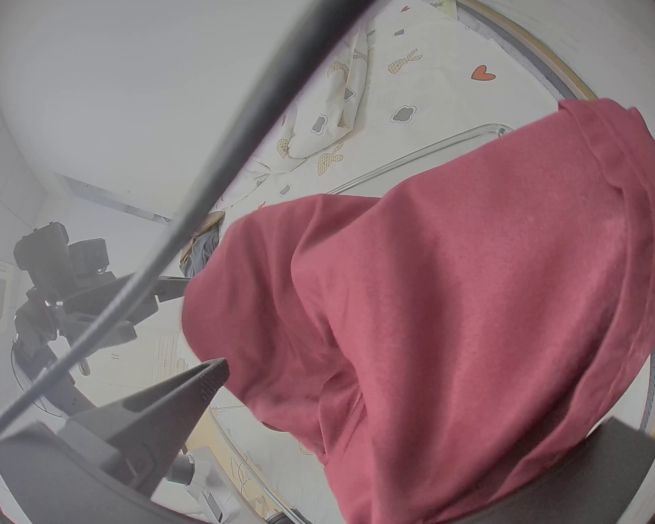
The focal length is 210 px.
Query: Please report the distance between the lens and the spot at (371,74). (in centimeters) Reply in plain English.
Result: Seen from the camera, the spot at (371,74) lies at a depth of 39.4cm.
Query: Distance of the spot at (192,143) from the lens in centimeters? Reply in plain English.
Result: In camera coordinates, the spot at (192,143) has a depth of 116.1cm.
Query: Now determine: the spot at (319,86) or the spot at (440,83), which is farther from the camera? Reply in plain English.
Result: Of the spot at (319,86) and the spot at (440,83), the more remote from the camera is the spot at (319,86).
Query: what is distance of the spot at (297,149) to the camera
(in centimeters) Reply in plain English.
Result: The depth of the spot at (297,149) is 45.8cm.
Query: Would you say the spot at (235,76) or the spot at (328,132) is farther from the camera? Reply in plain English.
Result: Depth comparison of the spot at (235,76) and the spot at (328,132): the farther is the spot at (235,76).
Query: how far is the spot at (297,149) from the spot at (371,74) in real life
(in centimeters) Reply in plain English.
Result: Measured point to point, the spot at (371,74) and the spot at (297,149) are 26.5cm apart.
